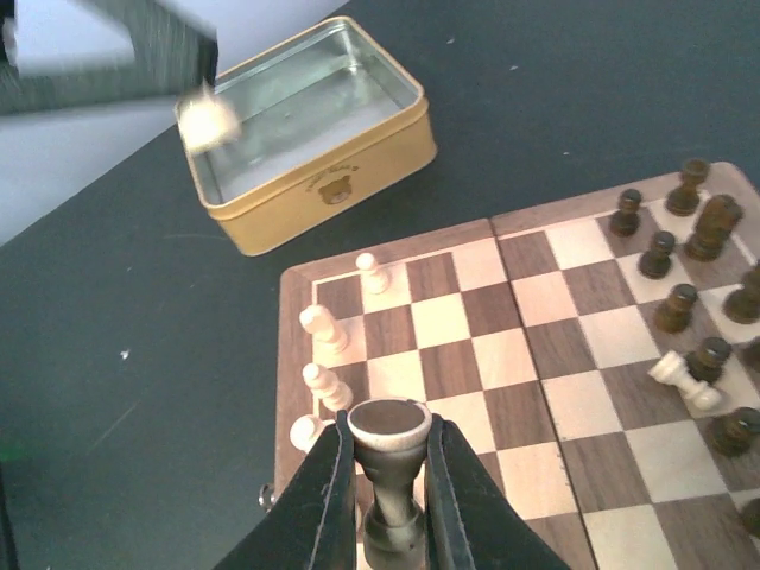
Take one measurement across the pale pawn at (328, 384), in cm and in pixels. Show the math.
True span ~ 1.4 cm
Edges: (316, 397), (337, 377)
Apparent span = sqrt((337 - 316)**2 + (397 - 377)**2) = 29 px
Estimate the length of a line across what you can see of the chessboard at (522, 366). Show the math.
True span ~ 23.8 cm
Edges: (278, 366), (747, 366)
Apparent span = 747 - 278 = 469 px
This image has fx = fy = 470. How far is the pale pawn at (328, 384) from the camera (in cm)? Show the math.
Distance = focal length * true span / apparent span = 470 * 1.4 / 29 = 22.7 cm
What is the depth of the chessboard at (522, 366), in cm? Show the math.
Distance = focal length * true span / apparent span = 470 * 23.8 / 469 = 23.9 cm
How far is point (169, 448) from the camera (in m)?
0.296
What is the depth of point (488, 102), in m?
0.395
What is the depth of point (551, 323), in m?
0.246
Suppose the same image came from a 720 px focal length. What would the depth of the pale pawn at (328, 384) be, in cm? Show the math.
Distance = focal length * true span / apparent span = 720 * 1.4 / 29 = 34.8 cm
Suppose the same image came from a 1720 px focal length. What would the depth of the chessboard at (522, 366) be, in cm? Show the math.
Distance = focal length * true span / apparent span = 1720 * 23.8 / 469 = 87.3 cm
